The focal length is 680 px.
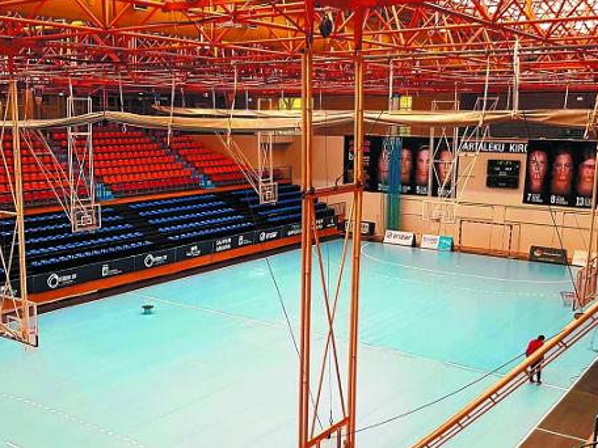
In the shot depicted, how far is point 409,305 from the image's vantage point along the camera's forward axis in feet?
64.3

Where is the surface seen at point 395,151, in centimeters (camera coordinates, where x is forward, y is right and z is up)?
(2886, 407, 307)

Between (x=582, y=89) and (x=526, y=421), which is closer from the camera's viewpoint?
(x=526, y=421)

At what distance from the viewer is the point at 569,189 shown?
993 inches

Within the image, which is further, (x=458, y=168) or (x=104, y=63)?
(x=458, y=168)

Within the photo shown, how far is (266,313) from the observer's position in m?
18.7

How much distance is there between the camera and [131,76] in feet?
71.1

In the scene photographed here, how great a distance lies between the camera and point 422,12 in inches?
610

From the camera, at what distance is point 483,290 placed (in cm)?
2134

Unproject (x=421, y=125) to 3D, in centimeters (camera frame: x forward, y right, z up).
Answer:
(1516, 272, 220)

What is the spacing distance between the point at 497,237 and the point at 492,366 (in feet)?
42.0

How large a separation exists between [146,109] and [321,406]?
25.6 metres

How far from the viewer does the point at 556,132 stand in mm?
27396

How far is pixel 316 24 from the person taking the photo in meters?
15.2

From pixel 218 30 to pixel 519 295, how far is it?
1188 cm

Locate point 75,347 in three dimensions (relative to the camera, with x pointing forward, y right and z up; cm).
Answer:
(1573, -515, -285)

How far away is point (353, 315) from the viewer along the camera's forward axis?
7660 millimetres

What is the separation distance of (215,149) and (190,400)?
22.1m

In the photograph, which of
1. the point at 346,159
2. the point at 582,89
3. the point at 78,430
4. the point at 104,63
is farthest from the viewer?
the point at 346,159

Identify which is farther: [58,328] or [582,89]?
[582,89]

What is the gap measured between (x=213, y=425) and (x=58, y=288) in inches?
378

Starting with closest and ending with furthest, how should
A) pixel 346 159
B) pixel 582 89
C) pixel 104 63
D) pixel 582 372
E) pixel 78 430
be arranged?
pixel 78 430 < pixel 582 372 < pixel 104 63 < pixel 582 89 < pixel 346 159

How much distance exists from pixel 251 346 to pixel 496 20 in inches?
361
